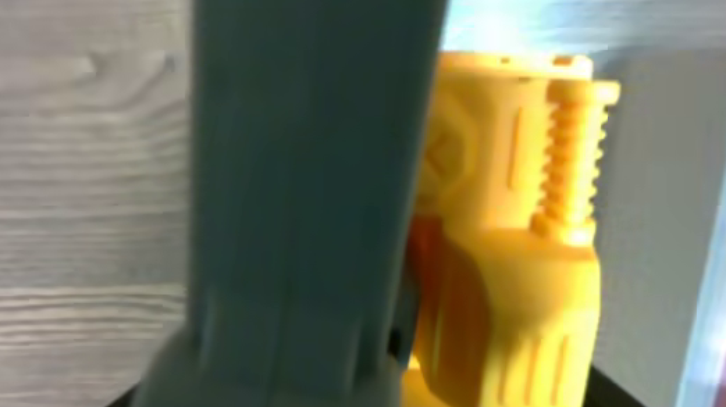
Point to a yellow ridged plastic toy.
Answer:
(525, 245)

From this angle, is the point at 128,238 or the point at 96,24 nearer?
the point at 96,24

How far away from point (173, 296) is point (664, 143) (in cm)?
26.0

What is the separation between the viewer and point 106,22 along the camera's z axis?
0.722 ft

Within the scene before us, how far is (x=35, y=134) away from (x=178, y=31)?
0.092m

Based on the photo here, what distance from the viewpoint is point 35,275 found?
25.7 cm

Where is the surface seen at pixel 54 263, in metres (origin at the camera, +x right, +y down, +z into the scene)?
(-0.167, 0.032, 0.254)

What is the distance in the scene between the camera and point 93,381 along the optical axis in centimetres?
27.3

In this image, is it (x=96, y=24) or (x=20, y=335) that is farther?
(x=20, y=335)

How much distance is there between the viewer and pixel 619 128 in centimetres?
21.9

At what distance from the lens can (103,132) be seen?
0.769ft

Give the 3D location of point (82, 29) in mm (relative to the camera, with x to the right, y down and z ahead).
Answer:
(-135, -84, 221)

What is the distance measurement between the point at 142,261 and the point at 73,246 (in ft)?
0.123

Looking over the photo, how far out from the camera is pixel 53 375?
27.3 centimetres

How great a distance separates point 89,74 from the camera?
0.227 meters

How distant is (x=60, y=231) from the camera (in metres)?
0.249

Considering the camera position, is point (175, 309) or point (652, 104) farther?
point (175, 309)

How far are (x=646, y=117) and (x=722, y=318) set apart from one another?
139 millimetres
